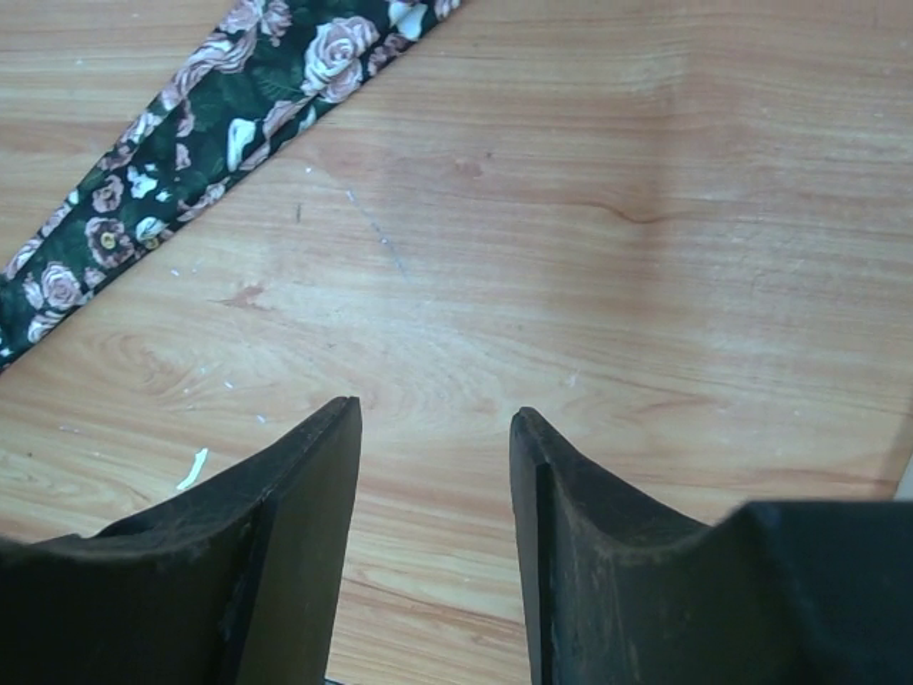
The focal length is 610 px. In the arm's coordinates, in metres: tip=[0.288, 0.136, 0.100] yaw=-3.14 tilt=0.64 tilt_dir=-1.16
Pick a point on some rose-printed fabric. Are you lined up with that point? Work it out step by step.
Rose-printed fabric: at (291, 53)
Going straight down, the gripper lands at: (509, 322)
Gap right in the picture ≈ -0.075 m
Gap up in the picture ≈ 0.095 m
Picture right, in the arm's axes = (cos(yaw), sin(yaw)) = (cos(-3.14), sin(-3.14)) = (-1.000, -0.002)
Picture up, in the arm's axes = (-sin(yaw), cos(yaw)) = (0.002, -1.000)
Move = gap right × picture right + gap up × picture up = -0.075 × (-1.000, -0.002) + 0.095 × (0.002, -1.000) = (0.075, -0.095) m
New position = tip + move = (0.288, 0.136) + (0.075, -0.095) = (0.363, 0.041) m
Length of the move = √(0.075² + (-0.095)²) = 0.121 m
Lined up (within 0.02 m)? 0.121 ≥ 0.02, so no
